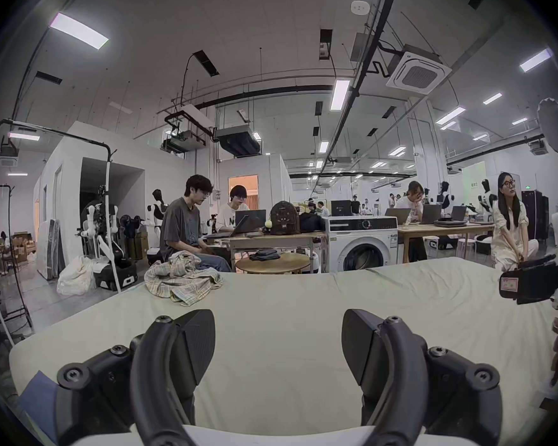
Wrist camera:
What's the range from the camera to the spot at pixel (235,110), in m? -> Around 5.630 meters.
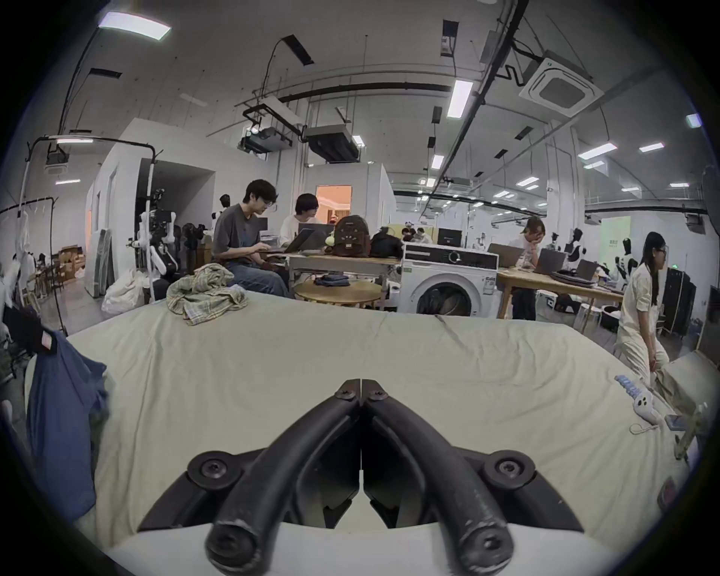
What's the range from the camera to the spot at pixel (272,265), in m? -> Around 1.544 meters.
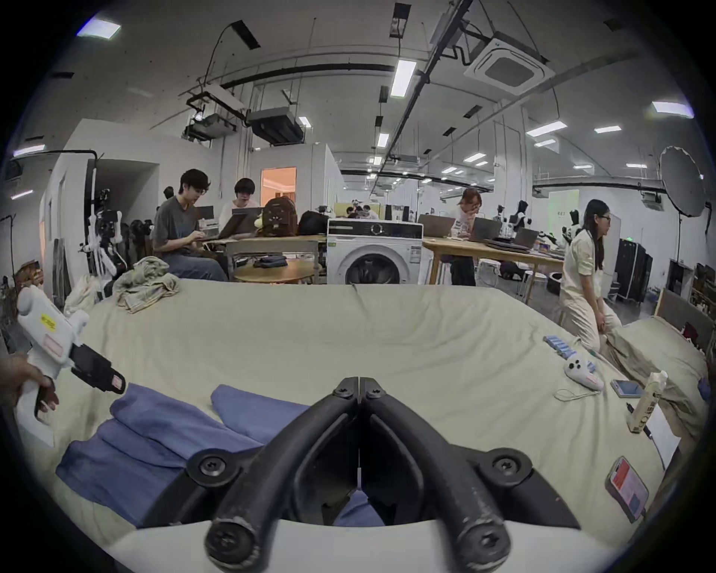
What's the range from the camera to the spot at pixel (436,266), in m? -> Around 1.262 meters.
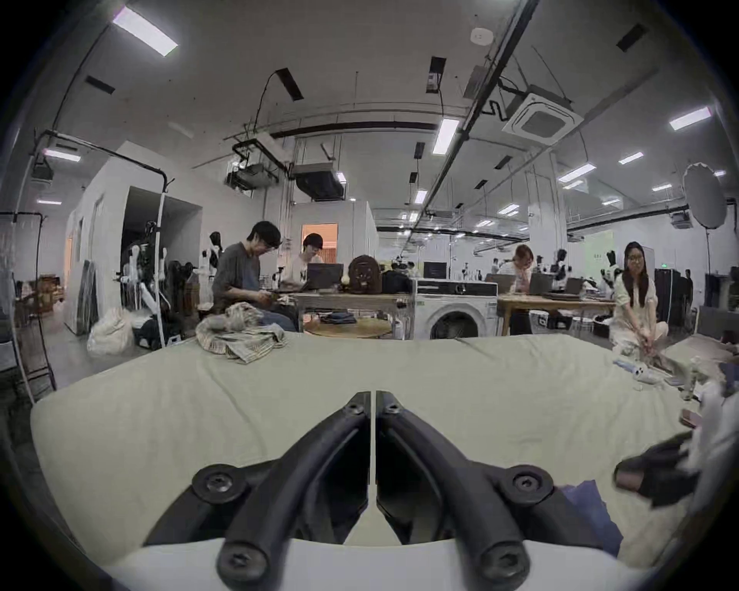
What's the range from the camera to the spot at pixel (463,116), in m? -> Around 2.936 meters.
